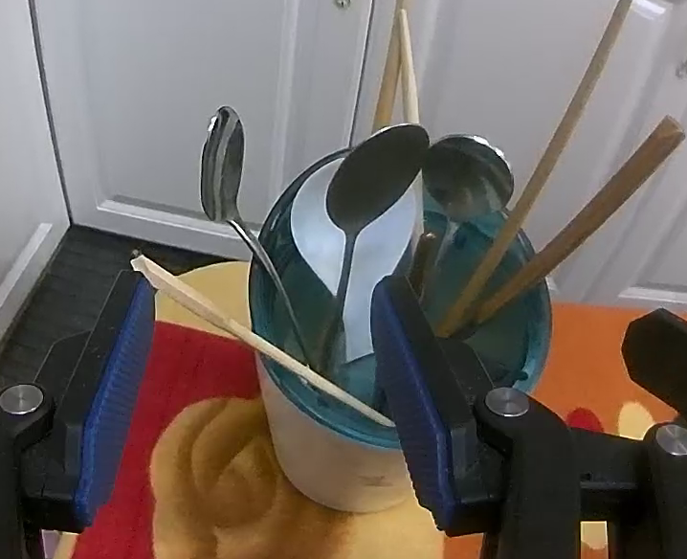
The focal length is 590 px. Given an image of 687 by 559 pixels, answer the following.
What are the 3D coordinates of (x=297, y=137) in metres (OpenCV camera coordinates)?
(-0.062, -0.190, 0.775)

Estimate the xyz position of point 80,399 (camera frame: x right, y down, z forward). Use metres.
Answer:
(-0.038, 0.019, 0.081)

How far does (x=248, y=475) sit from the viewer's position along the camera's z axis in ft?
0.961

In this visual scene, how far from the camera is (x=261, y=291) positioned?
0.710 feet

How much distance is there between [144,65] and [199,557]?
0.641 meters

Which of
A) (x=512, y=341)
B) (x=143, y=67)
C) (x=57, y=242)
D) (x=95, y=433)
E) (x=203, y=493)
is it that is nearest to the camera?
(x=95, y=433)

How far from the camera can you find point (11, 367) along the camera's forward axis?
31.61 inches

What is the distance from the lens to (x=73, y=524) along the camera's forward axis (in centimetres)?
6.9

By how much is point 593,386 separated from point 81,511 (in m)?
0.348

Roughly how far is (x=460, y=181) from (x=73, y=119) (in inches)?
28.82

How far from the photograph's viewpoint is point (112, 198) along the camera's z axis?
2.972 ft

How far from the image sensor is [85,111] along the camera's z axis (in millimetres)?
775

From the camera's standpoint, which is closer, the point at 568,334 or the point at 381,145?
the point at 381,145

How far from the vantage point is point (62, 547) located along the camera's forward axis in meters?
0.245

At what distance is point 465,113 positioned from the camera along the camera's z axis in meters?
0.720

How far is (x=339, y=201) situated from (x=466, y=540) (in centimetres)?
19.4

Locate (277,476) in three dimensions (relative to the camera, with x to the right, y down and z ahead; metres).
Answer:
(-0.031, 0.103, 0.295)

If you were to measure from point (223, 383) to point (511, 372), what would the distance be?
0.551ft

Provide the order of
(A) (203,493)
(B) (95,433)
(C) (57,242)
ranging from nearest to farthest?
1. (B) (95,433)
2. (A) (203,493)
3. (C) (57,242)

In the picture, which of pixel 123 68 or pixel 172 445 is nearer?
pixel 172 445

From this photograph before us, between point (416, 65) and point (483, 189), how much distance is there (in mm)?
490

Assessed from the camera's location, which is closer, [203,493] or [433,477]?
[433,477]

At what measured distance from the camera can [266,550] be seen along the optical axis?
267mm
